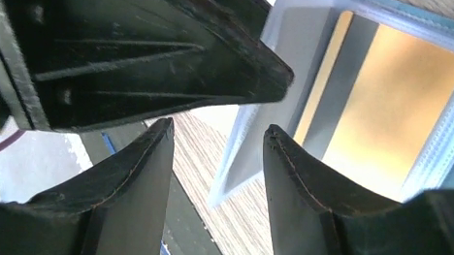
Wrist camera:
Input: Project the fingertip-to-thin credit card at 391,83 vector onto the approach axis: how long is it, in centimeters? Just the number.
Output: 1.7
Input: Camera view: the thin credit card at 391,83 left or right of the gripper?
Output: right
